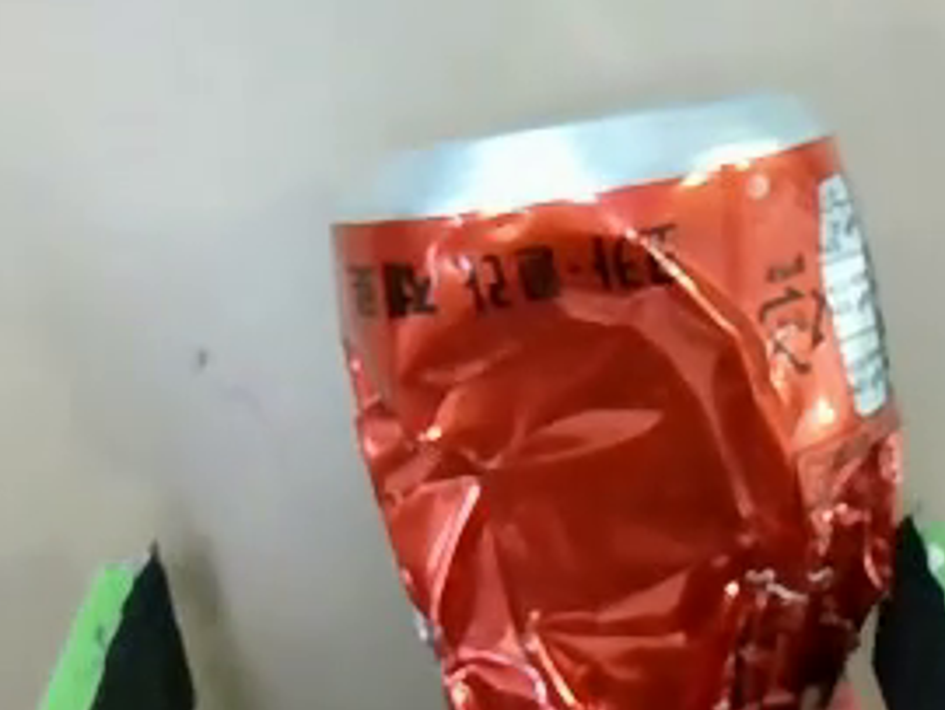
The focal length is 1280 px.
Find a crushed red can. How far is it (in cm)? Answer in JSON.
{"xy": [621, 494], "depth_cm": 11.3}
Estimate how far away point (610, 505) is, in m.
0.11
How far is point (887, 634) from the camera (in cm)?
12.7
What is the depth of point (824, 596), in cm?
11.6
